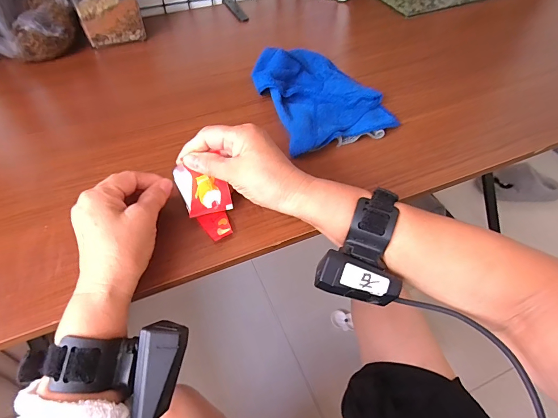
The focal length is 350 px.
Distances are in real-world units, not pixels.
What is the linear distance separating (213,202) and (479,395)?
18.69 inches

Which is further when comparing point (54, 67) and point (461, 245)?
point (54, 67)

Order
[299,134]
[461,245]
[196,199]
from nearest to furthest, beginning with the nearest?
[461,245], [196,199], [299,134]

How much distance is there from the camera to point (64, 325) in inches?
10.10

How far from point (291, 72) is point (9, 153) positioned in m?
0.509

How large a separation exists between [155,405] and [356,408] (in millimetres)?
335

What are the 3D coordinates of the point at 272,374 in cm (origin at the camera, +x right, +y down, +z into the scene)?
(-1.7, 43.4, 92.9)

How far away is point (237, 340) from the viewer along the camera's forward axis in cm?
96.4

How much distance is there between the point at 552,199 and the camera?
1183 mm

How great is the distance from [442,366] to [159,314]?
28.20 inches

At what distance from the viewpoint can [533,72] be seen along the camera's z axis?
0.882m

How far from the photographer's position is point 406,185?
40.0 cm

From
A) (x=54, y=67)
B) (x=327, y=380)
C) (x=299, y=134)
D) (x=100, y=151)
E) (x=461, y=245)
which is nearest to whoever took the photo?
(x=461, y=245)

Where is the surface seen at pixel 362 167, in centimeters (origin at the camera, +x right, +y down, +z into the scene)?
(9.8, -4.8, 41.6)

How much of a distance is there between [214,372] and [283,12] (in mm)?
895

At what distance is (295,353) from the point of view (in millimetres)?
949

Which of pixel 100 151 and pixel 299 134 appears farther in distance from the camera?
pixel 100 151

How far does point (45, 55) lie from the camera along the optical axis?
0.563m

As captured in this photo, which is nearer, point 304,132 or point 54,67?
point 304,132

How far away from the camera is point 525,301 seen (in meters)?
0.265

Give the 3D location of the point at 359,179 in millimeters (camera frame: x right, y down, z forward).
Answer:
(92, -34, 406)

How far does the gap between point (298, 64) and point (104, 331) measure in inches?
16.77

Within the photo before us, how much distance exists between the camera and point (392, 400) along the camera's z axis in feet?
1.574
